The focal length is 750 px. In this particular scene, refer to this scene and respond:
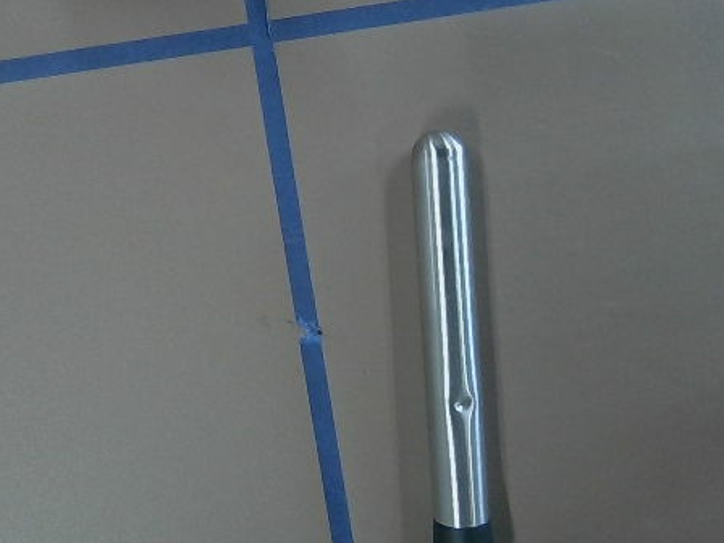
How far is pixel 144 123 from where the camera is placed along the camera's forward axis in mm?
325

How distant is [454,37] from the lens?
1.109ft

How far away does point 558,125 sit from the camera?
1.143 ft

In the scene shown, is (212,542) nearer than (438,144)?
No

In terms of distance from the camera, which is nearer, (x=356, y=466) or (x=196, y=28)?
(x=196, y=28)

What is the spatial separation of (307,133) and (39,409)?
17.4cm

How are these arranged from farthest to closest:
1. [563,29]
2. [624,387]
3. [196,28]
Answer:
[624,387] > [563,29] > [196,28]

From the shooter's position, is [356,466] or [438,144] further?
[356,466]

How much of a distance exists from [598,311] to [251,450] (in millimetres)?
174

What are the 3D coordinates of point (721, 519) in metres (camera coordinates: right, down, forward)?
(0.173, 0.120, 0.381)

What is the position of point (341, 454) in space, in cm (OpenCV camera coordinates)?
(-1.0, 8.5, 35.4)

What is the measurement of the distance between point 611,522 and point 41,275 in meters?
0.291

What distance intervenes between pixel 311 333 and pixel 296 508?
0.271ft

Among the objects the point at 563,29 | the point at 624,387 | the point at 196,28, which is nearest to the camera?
the point at 196,28

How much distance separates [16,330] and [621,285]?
10.94 inches

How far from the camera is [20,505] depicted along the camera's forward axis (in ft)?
1.109

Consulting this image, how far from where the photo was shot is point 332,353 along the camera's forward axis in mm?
348

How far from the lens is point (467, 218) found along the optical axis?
0.337m

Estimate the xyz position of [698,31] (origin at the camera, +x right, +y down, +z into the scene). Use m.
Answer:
(0.154, -0.110, 0.352)

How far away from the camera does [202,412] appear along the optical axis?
34.3 cm

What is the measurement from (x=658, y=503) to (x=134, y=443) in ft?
0.820

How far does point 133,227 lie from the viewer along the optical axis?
1.082 ft

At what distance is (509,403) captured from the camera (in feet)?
1.185
